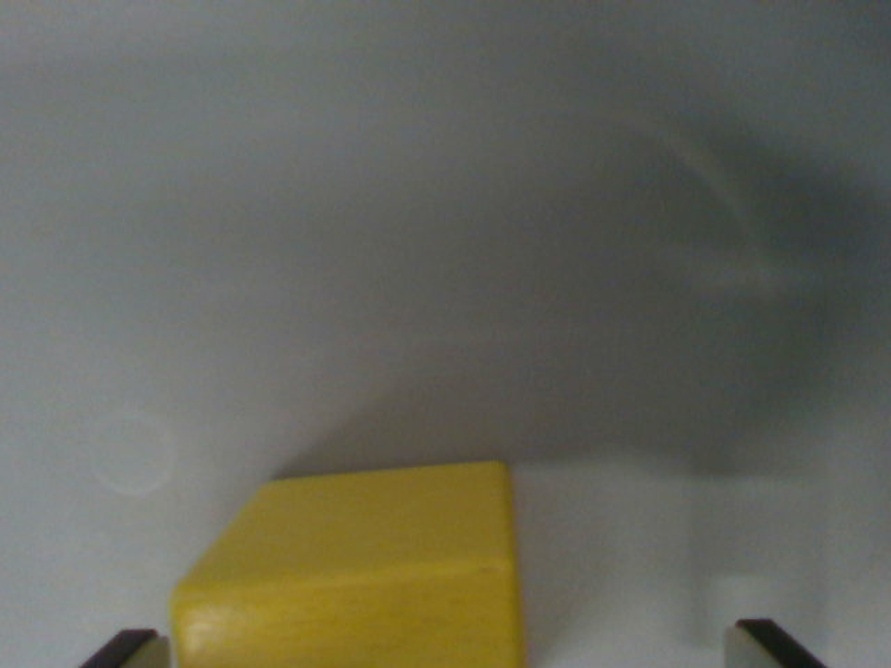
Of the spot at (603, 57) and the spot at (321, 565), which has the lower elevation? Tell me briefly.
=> It's the spot at (603, 57).
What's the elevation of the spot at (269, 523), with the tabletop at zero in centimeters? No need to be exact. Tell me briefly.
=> It's 2 cm up.
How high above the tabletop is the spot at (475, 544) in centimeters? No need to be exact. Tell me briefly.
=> It's 4 cm up.
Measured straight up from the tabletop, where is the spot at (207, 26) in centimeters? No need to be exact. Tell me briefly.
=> It's 0 cm up.
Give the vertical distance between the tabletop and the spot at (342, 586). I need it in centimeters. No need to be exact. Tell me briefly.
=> It's 4 cm up.
